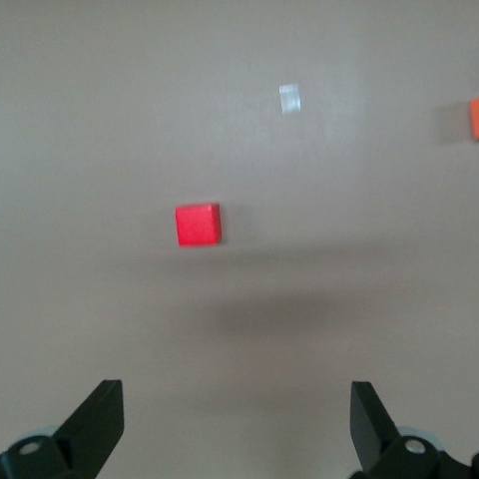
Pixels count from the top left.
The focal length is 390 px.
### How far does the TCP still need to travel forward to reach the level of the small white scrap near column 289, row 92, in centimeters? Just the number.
35.7

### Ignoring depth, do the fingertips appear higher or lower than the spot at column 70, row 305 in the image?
lower

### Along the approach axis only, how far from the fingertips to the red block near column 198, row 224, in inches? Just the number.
13.2

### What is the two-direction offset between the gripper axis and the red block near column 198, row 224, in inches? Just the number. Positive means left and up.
(2.9, 2.3)

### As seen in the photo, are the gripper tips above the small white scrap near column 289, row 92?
no

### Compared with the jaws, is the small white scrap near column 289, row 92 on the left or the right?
right

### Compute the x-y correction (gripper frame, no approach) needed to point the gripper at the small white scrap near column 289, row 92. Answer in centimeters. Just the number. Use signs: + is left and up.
(-4.5, 22.8)

